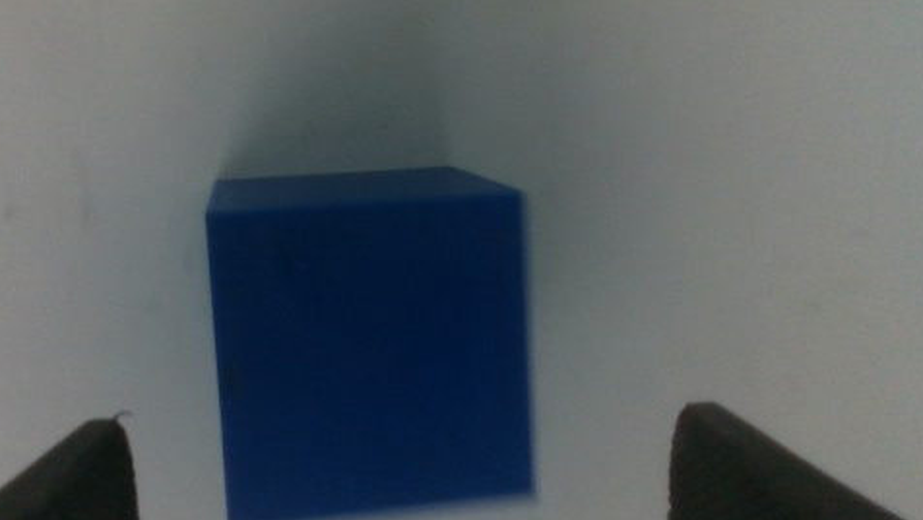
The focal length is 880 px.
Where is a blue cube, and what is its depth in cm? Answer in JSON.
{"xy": [373, 350], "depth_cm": 13.7}
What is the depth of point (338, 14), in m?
0.177
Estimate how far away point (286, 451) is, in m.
0.140
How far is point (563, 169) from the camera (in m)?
0.190
